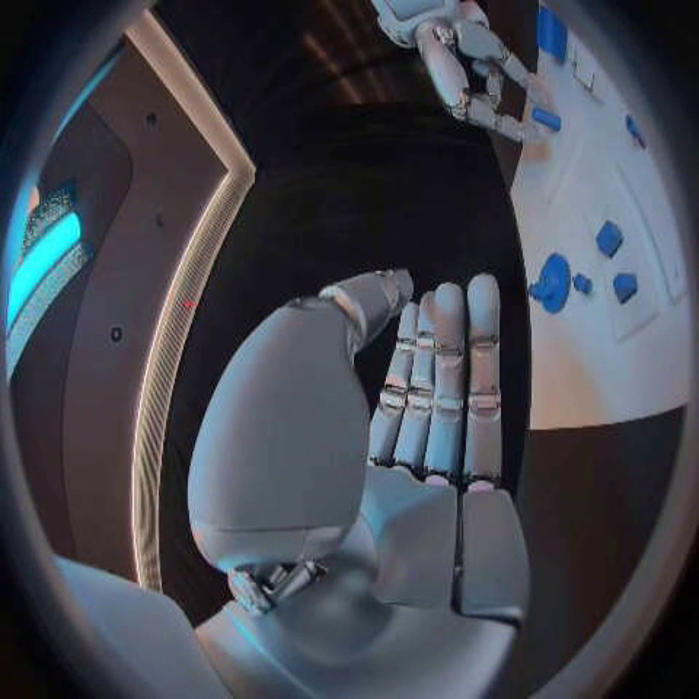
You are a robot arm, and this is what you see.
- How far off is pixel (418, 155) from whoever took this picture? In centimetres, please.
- Along the camera's viewing axis, pixel (418, 155) is 80.4 centimetres out.
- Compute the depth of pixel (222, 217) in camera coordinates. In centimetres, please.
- Along the camera's viewing axis, pixel (222, 217) is 126.3 centimetres out.
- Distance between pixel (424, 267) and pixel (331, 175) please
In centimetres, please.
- The real-world distance between pixel (424, 267) and pixel (331, 175) is approximately 73.0 centimetres.
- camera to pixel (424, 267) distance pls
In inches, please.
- Looking through the camera, pixel (424, 267) is about 27.0 inches away.
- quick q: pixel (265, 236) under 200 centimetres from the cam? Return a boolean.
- True
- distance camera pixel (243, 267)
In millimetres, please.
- The distance between the lens and pixel (243, 267) is 1064 millimetres.
